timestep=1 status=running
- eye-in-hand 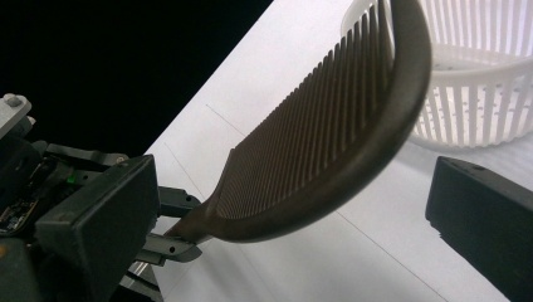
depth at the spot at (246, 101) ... 38.9 cm
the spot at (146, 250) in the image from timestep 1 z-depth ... 15.0 cm
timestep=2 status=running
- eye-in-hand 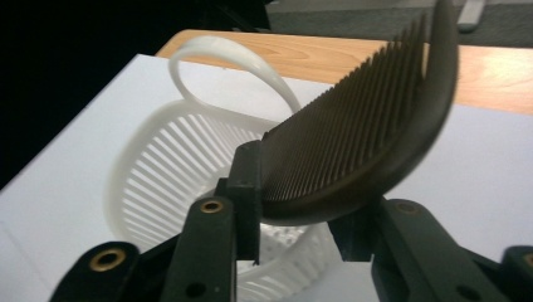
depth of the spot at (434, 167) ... 20.1 cm
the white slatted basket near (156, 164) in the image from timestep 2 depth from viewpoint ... 20.1 cm
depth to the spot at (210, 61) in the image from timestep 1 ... 111.6 cm
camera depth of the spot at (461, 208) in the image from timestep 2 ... 18.1 cm
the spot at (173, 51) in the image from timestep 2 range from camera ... 45.9 cm
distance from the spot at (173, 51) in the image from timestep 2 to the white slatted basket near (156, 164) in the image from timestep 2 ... 32.3 cm
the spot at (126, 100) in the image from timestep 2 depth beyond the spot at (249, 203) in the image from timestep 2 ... 31.7 cm
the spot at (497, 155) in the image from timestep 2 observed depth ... 19.2 cm
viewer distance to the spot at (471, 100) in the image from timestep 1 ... 15.3 cm
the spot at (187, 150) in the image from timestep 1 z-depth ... 41.5 cm
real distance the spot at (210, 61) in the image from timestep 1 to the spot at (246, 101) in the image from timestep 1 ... 81.0 cm
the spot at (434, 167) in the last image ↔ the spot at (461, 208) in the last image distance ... 3.3 cm
